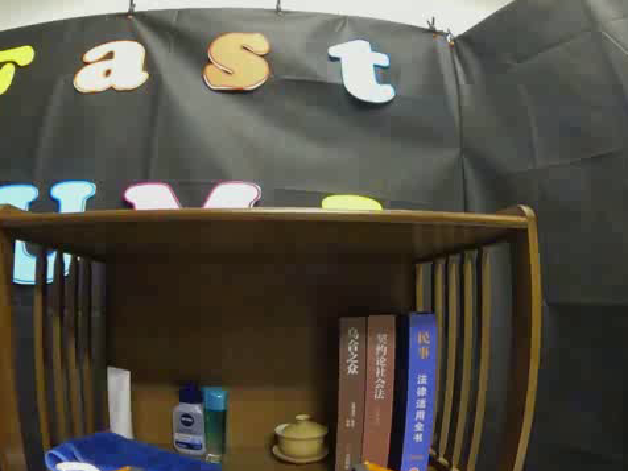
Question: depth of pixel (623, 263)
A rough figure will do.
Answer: 787 millimetres

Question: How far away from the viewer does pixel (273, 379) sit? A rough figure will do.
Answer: 676 millimetres

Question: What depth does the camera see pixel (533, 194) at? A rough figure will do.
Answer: 1076 millimetres

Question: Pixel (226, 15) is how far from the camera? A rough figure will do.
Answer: 1370 millimetres

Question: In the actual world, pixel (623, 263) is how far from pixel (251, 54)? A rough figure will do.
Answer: 1266 millimetres

